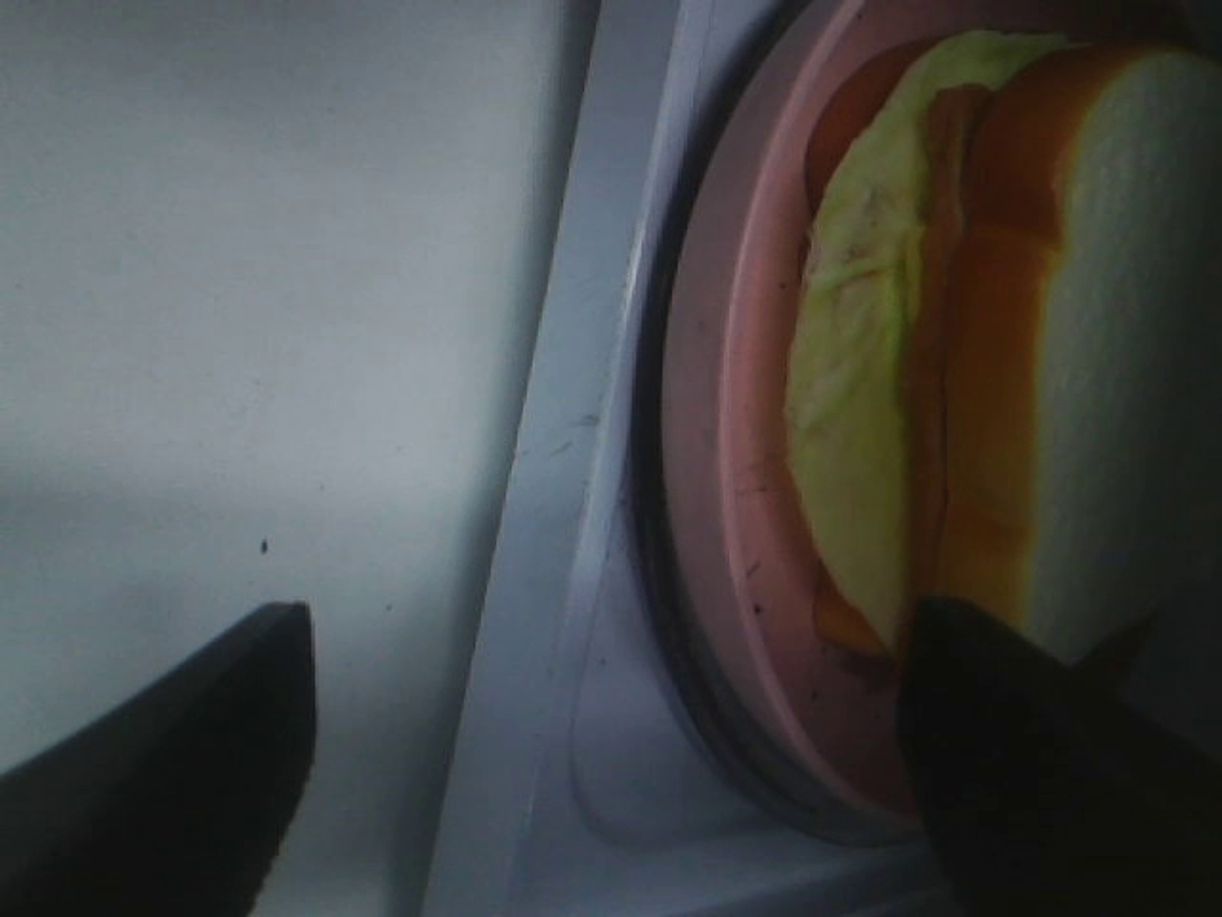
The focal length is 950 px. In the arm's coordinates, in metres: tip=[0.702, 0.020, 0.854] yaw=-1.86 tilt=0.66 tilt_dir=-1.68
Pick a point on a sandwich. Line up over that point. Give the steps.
Sandwich: at (993, 325)
Spot straight below the gripper: (294, 463)
Gap right in the picture ≈ 0.108 m
Gap up in the picture ≈ 0.032 m
Picture right, in the arm's axes = (cos(yaw), sin(yaw)) = (cos(-1.86), sin(-1.86)) = (-0.285, -0.958)
Picture up, in the arm's axes = (-sin(yaw), cos(yaw)) = (0.958, -0.285)
Move = gap right × picture right + gap up × picture up = 0.108 × (-0.285, -0.958) + 0.032 × (0.958, -0.285) = (0.000, -0.113) m
New position = tip + move = (0.702, 0.020) + (0.000, -0.113) = (0.702, -0.093) m
Distance to move = √(0.000² + (-0.113)²) = 0.113 m
Lined up before the move (within 0.02 m)? 0.113 ≥ 0.02, so no
